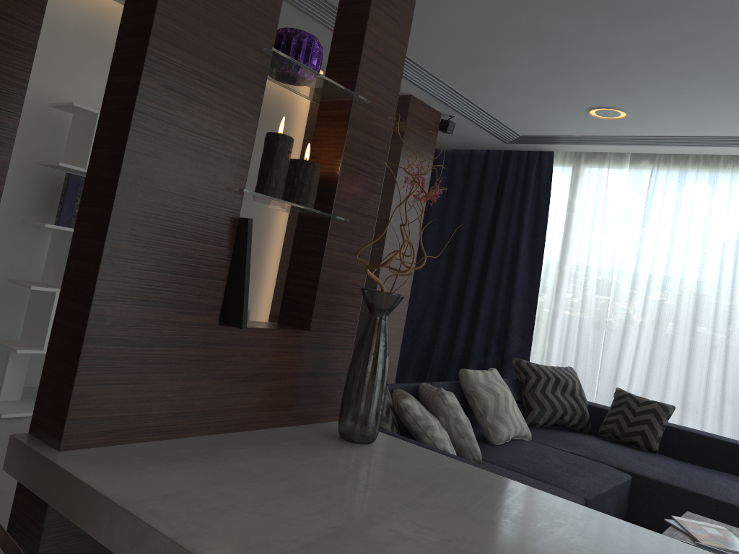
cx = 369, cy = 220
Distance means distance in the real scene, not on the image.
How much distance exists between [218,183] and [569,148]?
15.8ft

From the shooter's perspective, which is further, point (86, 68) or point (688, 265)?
point (688, 265)

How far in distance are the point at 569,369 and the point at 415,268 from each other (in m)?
3.86

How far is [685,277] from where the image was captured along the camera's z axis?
16.6 feet

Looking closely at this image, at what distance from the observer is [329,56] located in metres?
1.61

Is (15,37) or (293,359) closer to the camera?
(293,359)

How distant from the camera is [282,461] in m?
1.19

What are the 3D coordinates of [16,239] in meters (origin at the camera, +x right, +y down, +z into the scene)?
(-2.10, 0.11, 3.79)

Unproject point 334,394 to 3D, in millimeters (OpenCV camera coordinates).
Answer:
(-87, 432, 1575)

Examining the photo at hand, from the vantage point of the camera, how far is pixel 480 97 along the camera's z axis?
15.2 feet

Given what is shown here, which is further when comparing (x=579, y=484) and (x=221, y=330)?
(x=579, y=484)

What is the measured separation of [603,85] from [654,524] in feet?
8.40

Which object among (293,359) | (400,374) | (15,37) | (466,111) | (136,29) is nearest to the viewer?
(136,29)

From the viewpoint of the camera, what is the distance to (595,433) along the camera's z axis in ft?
15.2

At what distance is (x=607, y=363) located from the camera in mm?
5292

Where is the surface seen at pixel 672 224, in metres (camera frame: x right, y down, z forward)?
(2.44, 0.04, 5.13)

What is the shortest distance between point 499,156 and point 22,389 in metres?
4.37

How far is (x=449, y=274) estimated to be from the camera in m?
6.27

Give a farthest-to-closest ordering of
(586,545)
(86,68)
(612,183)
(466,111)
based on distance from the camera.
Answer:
(612,183)
(466,111)
(86,68)
(586,545)

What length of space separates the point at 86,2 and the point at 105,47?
288mm

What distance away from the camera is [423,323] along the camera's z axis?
628 cm

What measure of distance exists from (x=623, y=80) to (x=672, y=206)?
6.15 ft

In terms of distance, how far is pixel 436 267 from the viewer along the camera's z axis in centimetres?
631
